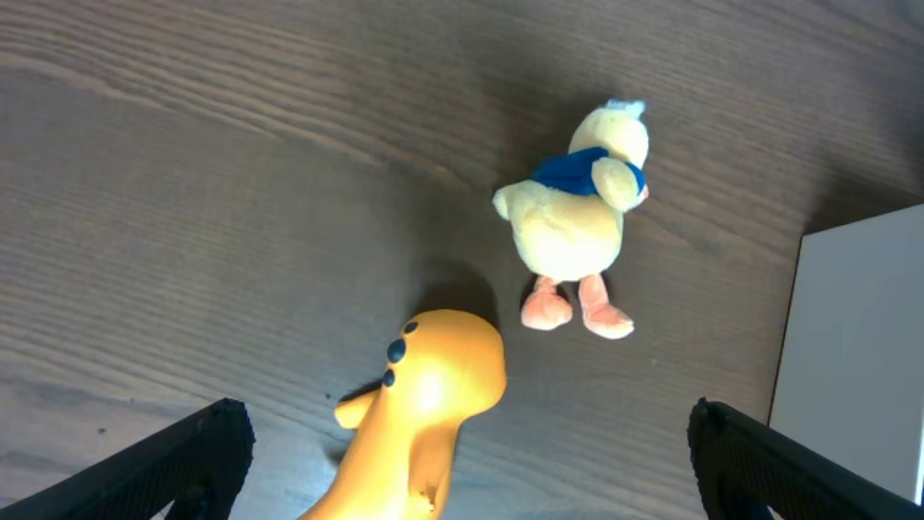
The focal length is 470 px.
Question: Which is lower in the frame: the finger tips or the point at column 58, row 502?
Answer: the point at column 58, row 502

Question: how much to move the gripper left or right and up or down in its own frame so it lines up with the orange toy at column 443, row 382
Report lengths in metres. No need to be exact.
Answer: 0.01 m to the left and 0.09 m down

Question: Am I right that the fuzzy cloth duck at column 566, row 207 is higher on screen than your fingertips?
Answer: yes

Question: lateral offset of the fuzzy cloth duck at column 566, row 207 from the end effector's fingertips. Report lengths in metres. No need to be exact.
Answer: 0.06 m to the right

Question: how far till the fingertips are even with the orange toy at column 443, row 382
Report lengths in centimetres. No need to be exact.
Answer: 12 cm

